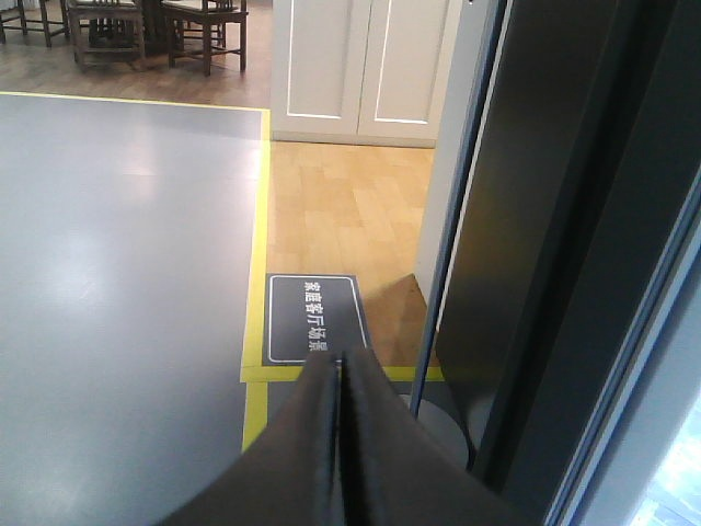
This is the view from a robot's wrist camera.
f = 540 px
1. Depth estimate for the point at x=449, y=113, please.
5.2 ft
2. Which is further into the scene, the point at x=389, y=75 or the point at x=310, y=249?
the point at x=389, y=75
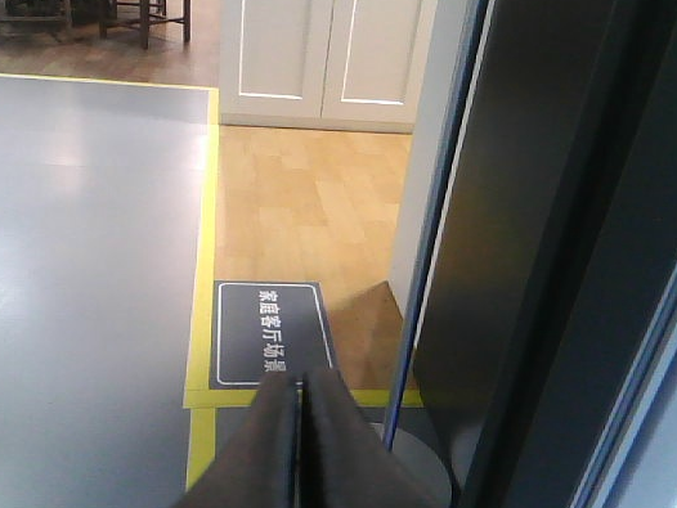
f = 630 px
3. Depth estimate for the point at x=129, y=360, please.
5.0 ft
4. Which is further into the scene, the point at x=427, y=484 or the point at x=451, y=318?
the point at x=451, y=318
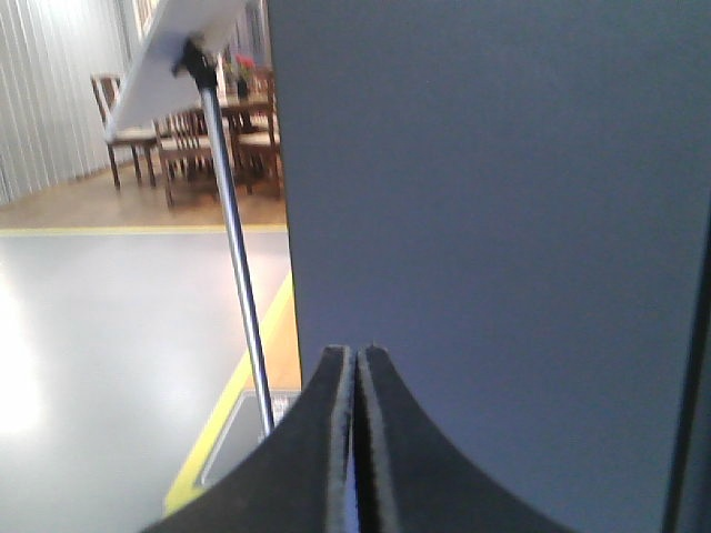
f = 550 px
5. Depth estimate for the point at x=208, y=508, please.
0.2 ft
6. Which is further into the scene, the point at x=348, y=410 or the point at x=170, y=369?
the point at x=170, y=369
